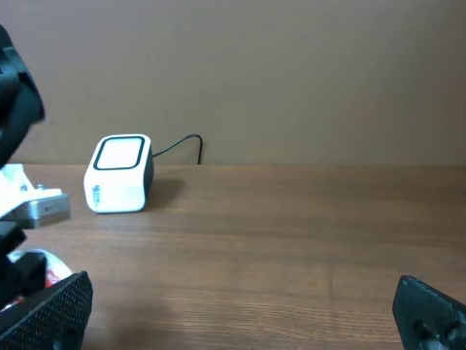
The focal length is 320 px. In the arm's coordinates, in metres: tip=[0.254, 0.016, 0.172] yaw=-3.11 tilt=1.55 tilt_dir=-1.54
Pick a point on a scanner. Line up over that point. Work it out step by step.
Scanner: at (119, 174)
Going straight down, the gripper lands: below the picture
Gap right in the picture ≈ -0.187 m
Gap up in the picture ≈ 0.351 m
Picture right, in the arm's axes = (cos(yaw), sin(yaw)) = (cos(-3.11), sin(-3.11)) = (-1.000, -0.032)
Picture up, in the arm's axes = (-sin(yaw), cos(yaw)) = (0.032, -1.000)
Move = gap right × picture right + gap up × picture up = -0.187 × (-1.000, -0.032) + 0.351 × (0.032, -1.000) = (0.198, -0.345) m
New position = tip + move = (0.254, 0.016) + (0.198, -0.345) = (0.452, -0.329) m
Distance to move = √(0.198² + (-0.345)²) = 0.398 m
Lined up before moving (within 0.02 m)? 0.398 ≥ 0.02, so no
